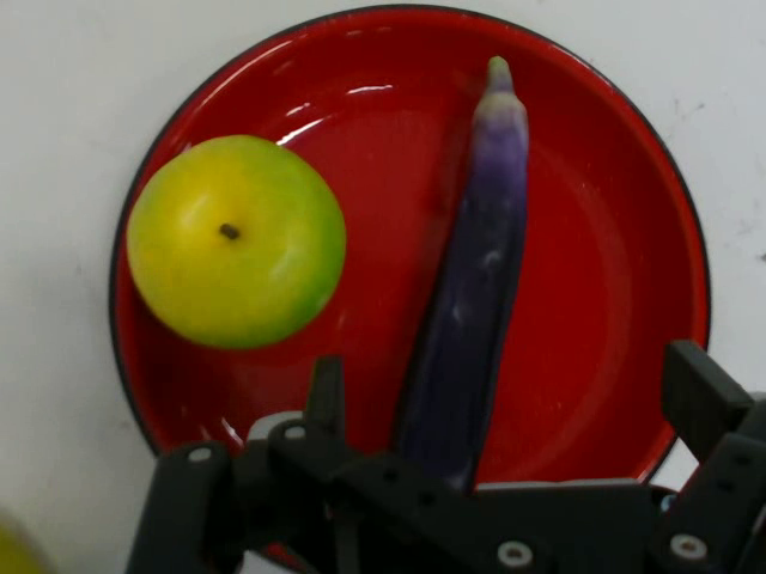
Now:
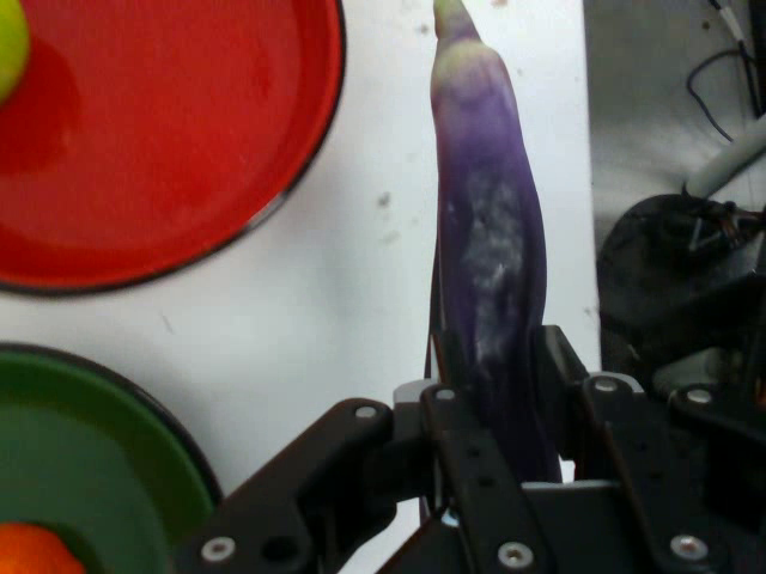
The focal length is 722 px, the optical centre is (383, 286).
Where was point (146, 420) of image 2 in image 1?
out of view
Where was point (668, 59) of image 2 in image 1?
out of view
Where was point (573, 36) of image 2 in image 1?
out of view
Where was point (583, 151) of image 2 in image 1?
out of view
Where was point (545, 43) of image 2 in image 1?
out of view
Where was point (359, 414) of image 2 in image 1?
on the gripper
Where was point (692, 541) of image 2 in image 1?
on the gripper
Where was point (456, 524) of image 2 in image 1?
on the gripper
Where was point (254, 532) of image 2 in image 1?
on the gripper
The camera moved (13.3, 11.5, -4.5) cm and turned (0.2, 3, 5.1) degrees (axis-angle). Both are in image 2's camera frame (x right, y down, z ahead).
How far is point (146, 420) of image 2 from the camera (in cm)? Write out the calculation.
In image 1: out of view, so can't triangulate
Depth ~ 30.1 cm
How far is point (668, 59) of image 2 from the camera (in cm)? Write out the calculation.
In image 1: out of view, so can't triangulate
Depth ~ 103.6 cm
